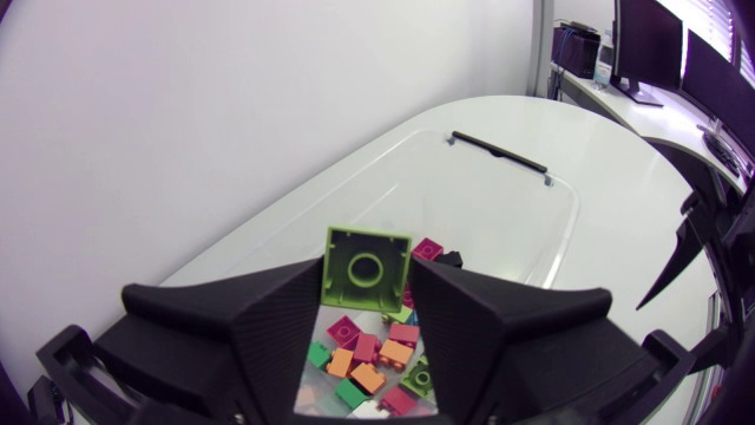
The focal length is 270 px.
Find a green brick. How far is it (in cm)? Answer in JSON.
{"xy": [366, 269], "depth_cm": 10.4}
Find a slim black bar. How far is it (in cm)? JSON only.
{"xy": [499, 152], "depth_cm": 22.9}
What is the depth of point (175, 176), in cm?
35.5
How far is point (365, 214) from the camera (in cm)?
25.9
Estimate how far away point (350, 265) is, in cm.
10.1
